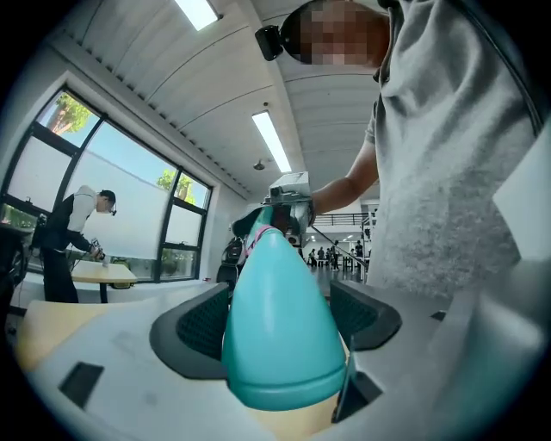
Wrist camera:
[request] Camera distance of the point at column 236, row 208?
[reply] Its depth is about 3.50 meters.
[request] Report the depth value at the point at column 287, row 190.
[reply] Somewhere near 0.27 meters.
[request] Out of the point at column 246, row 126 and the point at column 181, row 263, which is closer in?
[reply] The point at column 246, row 126, by the look of it.
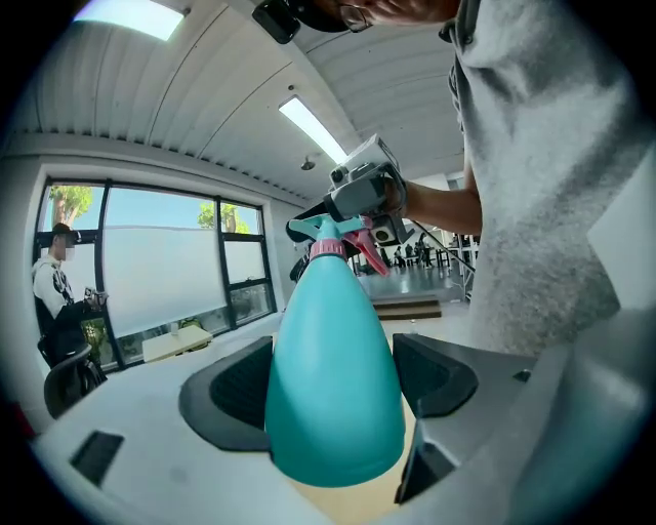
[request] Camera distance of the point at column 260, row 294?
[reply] Its depth is about 2.79 meters.
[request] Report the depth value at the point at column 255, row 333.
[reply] Somewhere near 2.12 meters.
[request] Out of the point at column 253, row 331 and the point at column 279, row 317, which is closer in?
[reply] The point at column 253, row 331, by the look of it.
